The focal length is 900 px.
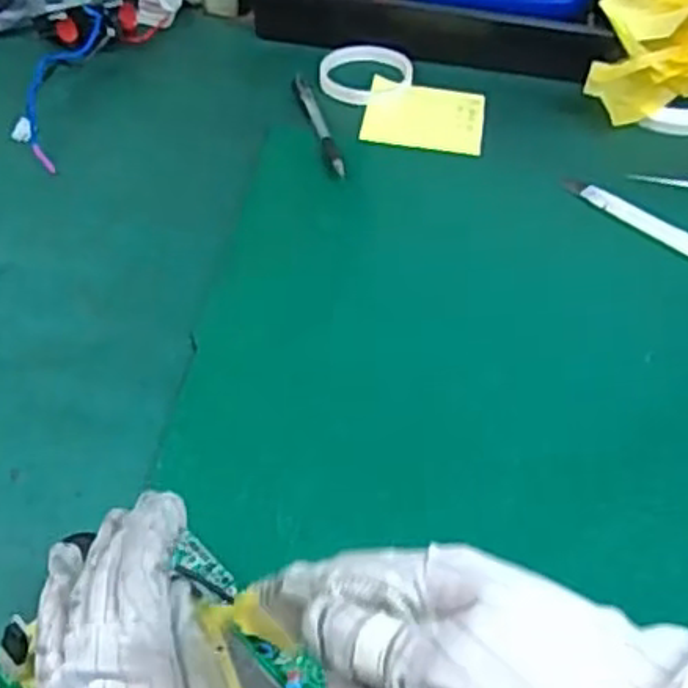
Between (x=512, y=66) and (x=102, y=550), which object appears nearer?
(x=102, y=550)

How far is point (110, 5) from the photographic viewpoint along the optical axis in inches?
32.87

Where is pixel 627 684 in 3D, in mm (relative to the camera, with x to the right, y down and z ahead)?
(76, 92, 245)

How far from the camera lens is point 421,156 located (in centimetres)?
78.6

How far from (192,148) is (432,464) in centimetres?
35.5

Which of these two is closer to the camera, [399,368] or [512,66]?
[399,368]

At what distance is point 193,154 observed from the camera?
29.56 inches

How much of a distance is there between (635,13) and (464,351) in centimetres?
40.5

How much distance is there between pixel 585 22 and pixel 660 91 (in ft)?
0.495

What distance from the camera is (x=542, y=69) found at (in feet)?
2.877

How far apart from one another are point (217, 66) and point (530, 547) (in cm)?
54.8

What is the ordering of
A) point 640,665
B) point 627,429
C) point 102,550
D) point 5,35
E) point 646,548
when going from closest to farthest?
point 640,665, point 102,550, point 646,548, point 627,429, point 5,35

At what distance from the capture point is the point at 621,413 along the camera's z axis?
1.976 ft

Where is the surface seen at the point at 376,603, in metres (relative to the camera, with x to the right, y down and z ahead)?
(0.010, 0.083, 0.289)

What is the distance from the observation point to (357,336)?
24.98 inches

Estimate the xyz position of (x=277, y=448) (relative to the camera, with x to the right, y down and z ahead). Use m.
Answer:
(-0.042, 0.066, 0.573)

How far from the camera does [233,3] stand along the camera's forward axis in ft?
2.966

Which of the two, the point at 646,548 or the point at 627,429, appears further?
the point at 627,429

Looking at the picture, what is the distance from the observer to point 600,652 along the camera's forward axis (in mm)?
253

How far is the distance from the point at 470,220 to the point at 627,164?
0.573ft

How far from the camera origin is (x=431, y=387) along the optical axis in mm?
612

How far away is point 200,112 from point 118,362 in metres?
0.289

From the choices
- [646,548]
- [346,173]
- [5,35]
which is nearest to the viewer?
[646,548]
